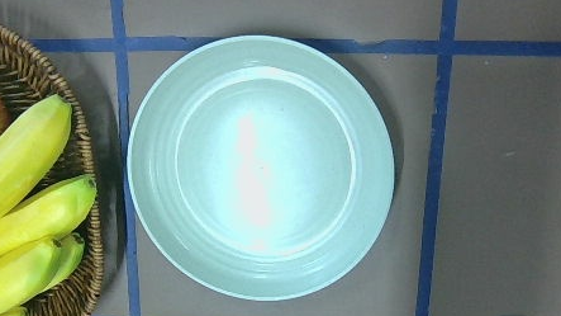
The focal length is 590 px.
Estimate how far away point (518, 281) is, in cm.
44.8
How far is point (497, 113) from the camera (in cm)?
41.8
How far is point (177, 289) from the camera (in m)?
0.50
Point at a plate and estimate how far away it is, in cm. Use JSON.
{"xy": [261, 173], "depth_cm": 45.0}
